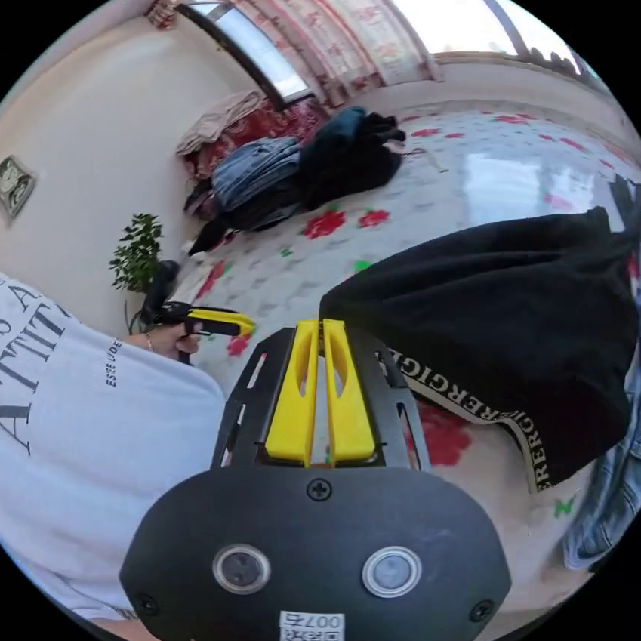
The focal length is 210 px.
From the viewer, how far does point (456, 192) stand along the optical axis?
1.495 feet

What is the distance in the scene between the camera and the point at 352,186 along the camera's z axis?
67.4 centimetres

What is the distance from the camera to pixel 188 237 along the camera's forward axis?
1469 mm

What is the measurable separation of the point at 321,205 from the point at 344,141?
0.273m

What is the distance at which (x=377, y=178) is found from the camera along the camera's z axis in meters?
0.624

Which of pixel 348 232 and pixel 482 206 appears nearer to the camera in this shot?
pixel 482 206

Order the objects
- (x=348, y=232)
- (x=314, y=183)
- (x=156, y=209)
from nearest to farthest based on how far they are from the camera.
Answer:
(x=348, y=232) < (x=314, y=183) < (x=156, y=209)

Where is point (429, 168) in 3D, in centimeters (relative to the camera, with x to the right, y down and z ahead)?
(38.5, -52.8, 57.7)

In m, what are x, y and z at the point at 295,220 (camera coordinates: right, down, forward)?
(-0.097, -0.404, 0.795)

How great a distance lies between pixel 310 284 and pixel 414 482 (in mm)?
502

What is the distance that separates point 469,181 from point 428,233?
0.938 ft

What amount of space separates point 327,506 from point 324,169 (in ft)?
2.689

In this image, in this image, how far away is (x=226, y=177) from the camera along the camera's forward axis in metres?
0.690

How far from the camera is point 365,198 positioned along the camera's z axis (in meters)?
0.636

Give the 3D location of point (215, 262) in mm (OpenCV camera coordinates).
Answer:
(-545, -307, 1001)

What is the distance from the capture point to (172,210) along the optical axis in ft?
4.305

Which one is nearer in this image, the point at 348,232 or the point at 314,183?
the point at 348,232

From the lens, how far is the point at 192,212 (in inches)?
54.27

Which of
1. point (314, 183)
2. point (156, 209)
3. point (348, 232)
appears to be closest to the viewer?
point (348, 232)

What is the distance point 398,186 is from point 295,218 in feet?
1.361

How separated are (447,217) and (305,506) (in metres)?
0.576

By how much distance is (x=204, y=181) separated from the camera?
125.3 centimetres

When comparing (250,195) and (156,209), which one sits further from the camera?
(156,209)
